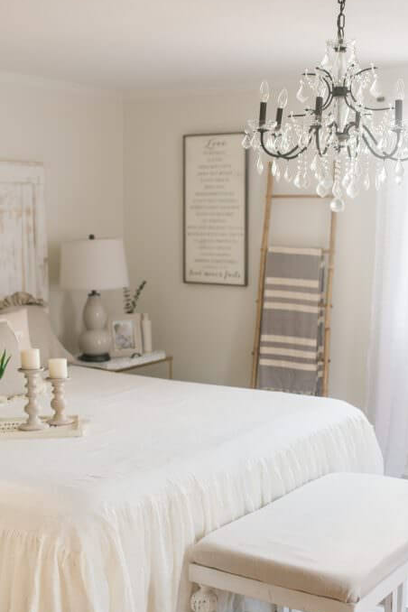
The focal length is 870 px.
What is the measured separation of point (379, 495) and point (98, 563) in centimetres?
122

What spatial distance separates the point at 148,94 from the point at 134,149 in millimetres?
408

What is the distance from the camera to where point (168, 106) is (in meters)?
5.87

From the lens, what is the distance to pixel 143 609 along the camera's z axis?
2.71 meters

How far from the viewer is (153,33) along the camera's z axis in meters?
3.92

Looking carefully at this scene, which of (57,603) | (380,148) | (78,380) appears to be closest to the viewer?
(57,603)

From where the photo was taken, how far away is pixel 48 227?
5.49 meters

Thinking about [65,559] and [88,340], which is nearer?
[65,559]

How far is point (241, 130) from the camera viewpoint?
558cm

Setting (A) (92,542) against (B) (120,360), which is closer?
(A) (92,542)

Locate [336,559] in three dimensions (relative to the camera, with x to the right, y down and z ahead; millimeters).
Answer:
(410, 785, 2669)

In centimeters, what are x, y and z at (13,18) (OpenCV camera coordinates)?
(-78, -119, 359)

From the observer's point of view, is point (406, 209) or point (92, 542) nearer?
point (92, 542)

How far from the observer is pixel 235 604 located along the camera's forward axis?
3268 millimetres

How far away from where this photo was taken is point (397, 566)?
281 centimetres

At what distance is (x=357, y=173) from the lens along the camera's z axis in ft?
10.7

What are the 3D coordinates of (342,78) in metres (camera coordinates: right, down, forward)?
(0.48, -0.79, 3.03)

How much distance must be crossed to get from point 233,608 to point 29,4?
2.44 metres

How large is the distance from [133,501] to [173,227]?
11.3 feet

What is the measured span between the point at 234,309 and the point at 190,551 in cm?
299

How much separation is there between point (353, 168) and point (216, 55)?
1727 millimetres

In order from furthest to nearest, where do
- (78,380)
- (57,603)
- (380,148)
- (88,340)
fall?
1. (88,340)
2. (78,380)
3. (380,148)
4. (57,603)

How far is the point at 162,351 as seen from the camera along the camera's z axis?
589cm
